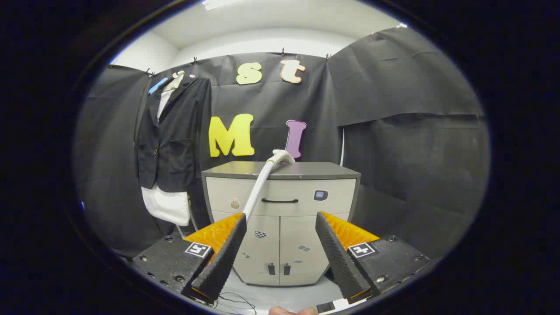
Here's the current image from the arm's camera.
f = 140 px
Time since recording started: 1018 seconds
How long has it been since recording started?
It has been 1018 seconds since recording started.
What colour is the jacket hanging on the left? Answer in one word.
Black
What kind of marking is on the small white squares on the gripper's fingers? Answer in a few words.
black-and-white square marker patterns
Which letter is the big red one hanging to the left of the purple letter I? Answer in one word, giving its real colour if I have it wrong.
Yellow
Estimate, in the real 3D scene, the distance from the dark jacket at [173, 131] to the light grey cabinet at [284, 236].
0.664 m
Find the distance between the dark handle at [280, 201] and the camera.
0.433 m
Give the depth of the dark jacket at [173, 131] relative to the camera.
0.445 m
